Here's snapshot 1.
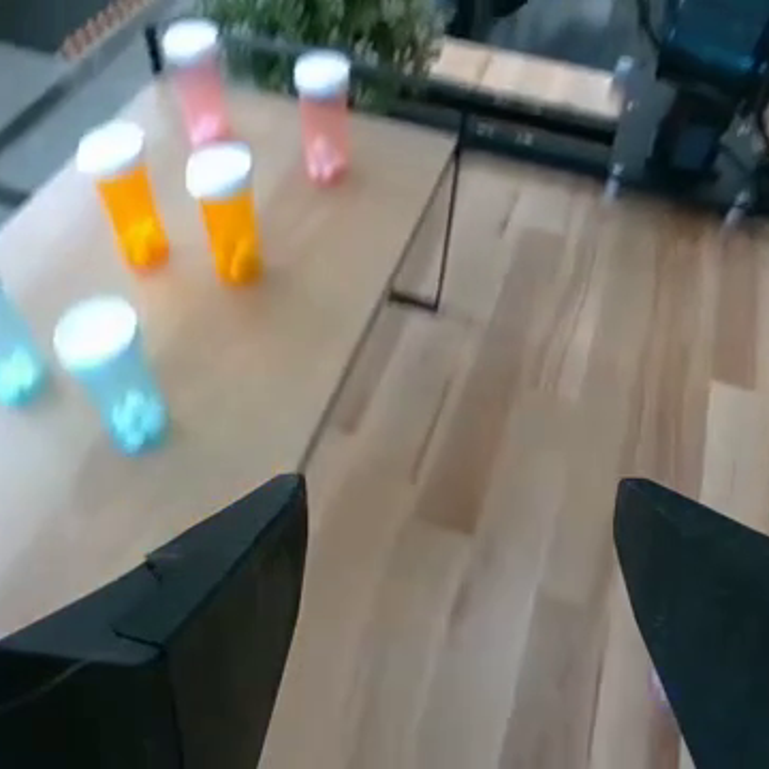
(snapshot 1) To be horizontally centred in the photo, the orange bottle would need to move right.
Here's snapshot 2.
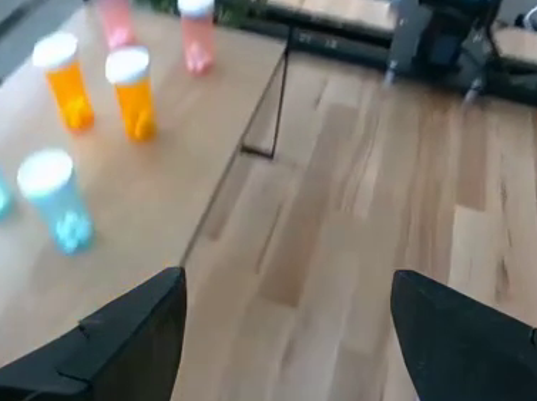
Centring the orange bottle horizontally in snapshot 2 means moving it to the right.
